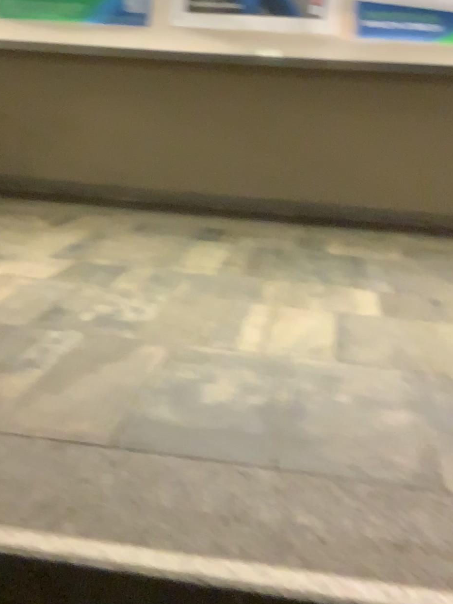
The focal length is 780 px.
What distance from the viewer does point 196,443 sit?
1.43m

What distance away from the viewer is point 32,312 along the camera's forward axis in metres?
2.09

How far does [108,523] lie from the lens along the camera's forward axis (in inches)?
43.6

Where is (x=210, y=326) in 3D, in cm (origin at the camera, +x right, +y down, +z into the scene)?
(-4, 7, 210)

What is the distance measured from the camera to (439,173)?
12.7 ft

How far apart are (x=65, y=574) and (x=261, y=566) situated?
0.84 feet

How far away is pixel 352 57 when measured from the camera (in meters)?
3.66

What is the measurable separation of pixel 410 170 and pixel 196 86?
3.85ft

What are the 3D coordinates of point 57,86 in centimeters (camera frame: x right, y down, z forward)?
(-90, -115, 408)

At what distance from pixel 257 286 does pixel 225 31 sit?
5.73 ft

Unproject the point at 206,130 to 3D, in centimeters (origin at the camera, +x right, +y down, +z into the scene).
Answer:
(-10, -89, 402)

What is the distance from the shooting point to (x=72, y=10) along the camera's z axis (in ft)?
13.0

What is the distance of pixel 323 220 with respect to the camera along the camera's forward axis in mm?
3999

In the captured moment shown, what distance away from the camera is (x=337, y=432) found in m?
1.53

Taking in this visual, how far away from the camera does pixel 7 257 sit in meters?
2.66

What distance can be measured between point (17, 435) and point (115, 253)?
1582 mm

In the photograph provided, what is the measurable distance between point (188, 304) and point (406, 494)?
112 centimetres

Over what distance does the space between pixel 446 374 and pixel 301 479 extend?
74cm
